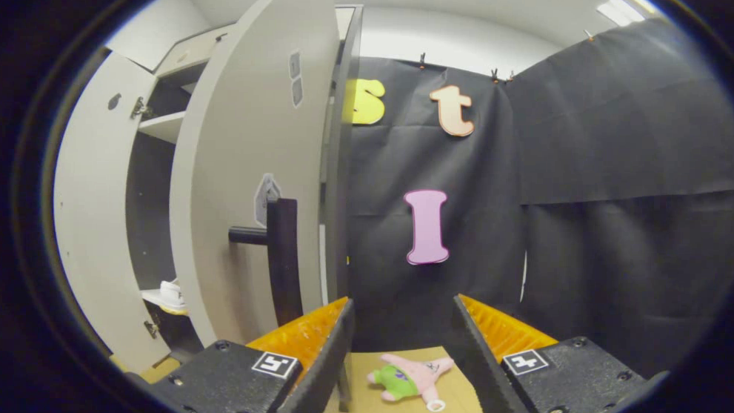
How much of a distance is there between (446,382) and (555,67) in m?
1.359

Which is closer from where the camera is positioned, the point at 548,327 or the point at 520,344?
the point at 520,344

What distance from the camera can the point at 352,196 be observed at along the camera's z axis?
84.4 centimetres

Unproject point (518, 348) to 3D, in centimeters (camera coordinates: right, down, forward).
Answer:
(6.2, 7.0, 6.8)

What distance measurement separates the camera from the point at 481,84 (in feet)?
2.929

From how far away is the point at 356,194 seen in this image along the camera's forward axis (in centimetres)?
84.5

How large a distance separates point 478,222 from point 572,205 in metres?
0.385

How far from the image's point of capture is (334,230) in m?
0.338

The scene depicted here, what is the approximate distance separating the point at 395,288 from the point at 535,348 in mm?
818

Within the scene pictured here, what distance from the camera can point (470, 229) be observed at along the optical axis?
0.852 meters

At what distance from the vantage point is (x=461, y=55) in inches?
35.77

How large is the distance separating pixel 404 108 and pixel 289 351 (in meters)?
0.974

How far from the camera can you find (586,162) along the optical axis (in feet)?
1.709

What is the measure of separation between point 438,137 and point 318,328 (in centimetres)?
90.4

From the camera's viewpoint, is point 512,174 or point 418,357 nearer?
point 418,357

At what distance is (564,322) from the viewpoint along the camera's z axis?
1.845 ft

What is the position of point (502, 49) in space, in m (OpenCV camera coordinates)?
(0.715, -1.010, 0.872)

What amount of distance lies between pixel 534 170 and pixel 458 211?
38.6cm

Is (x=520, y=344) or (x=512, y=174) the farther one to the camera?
(x=512, y=174)

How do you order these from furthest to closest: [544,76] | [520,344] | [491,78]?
[491,78] > [544,76] > [520,344]

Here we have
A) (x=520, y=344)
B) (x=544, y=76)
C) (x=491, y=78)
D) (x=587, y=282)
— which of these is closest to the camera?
(x=520, y=344)

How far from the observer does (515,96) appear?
0.826m

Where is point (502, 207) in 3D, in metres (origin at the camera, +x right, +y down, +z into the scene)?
(0.549, 0.006, 0.850)
